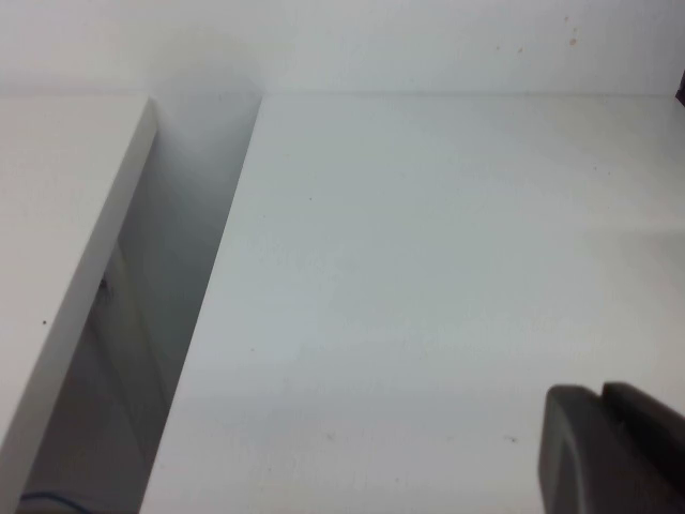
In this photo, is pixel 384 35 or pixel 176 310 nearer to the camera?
pixel 384 35

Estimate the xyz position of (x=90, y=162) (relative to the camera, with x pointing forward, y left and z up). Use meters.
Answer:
(0.514, 0.196, 0.082)

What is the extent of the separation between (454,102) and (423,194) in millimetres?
157

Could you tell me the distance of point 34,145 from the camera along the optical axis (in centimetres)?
53.4

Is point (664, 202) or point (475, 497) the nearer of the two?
point (475, 497)

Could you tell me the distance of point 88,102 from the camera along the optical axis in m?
0.594

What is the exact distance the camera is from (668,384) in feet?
1.080

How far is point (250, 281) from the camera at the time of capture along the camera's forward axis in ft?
1.288

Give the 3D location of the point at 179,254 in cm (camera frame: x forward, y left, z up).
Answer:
(72.9, 17.9, 1.3)

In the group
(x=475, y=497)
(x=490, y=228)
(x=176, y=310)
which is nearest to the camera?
(x=475, y=497)

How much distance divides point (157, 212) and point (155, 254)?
0.059m

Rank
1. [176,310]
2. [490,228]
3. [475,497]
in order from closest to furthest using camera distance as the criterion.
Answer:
[475,497]
[490,228]
[176,310]

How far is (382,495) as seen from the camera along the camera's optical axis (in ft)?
0.924

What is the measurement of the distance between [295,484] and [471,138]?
351 millimetres

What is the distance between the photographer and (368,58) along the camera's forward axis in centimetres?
57.3

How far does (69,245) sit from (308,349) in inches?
7.29

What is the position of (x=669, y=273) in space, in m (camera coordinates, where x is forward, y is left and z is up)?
(0.402, -0.204, -0.005)

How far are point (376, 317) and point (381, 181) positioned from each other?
151 mm

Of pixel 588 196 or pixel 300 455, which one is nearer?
pixel 300 455

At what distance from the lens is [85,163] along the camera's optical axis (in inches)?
20.23

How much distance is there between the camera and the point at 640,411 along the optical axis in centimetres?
9.8

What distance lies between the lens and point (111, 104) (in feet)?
1.939

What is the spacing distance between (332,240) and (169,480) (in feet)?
0.638
